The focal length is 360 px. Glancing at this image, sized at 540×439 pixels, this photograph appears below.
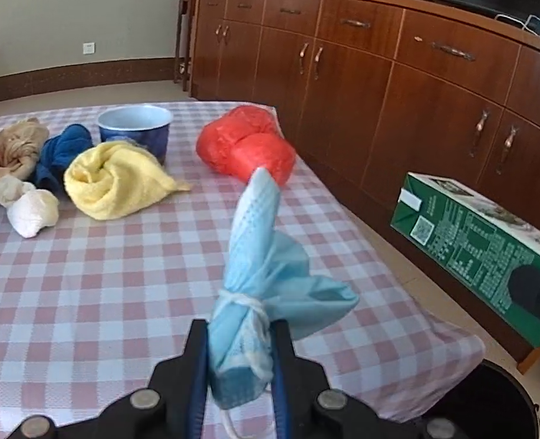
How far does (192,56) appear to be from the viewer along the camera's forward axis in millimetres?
2148

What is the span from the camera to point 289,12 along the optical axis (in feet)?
4.313

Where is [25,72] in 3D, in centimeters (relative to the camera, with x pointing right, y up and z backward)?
(-169.6, 107.9, -197.5)

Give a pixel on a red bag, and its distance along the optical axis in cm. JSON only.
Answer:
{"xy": [247, 149], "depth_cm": 33.3}

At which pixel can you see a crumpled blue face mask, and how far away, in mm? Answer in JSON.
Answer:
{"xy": [264, 274], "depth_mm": 118}

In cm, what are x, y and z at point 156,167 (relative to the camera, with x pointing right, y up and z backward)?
(-9.1, 4.3, -27.9)

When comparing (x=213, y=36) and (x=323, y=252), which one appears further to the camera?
(x=213, y=36)

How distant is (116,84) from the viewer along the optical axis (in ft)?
7.929

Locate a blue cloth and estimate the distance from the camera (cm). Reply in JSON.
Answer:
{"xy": [65, 149], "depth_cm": 29.6}

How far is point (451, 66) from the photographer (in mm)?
826

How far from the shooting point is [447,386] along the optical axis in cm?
24.1

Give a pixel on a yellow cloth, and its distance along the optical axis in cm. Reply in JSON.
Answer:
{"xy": [118, 183], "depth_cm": 25.4}

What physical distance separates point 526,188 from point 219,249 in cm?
81.8

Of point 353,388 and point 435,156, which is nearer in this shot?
point 353,388

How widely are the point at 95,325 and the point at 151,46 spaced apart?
272.6 centimetres

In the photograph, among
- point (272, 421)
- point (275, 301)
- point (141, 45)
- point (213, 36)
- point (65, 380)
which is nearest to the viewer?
point (275, 301)

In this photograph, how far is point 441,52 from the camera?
2.753 ft

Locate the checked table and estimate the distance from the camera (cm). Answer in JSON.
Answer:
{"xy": [70, 309], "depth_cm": 19.4}

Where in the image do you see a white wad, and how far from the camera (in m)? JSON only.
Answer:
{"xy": [32, 208], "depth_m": 0.238}

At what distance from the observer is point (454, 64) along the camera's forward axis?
816mm

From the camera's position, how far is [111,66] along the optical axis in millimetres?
2325

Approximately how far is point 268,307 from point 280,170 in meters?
0.229

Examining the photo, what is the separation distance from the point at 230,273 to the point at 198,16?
7.493 feet
